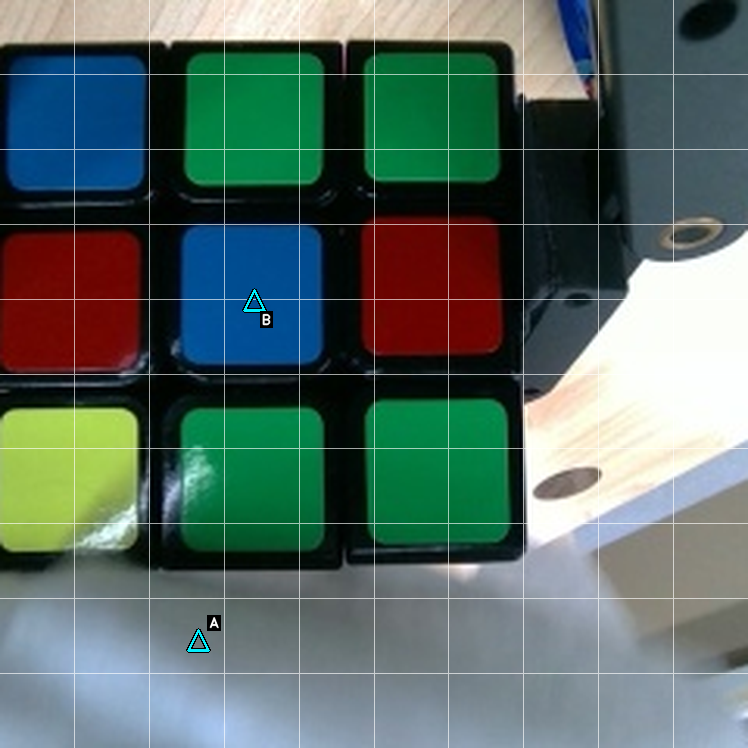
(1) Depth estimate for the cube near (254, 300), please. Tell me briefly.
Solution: 7.5cm or so.
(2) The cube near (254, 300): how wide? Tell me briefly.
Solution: About 1.5cm.
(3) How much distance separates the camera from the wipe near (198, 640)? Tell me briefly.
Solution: I'd say 7.7cm.
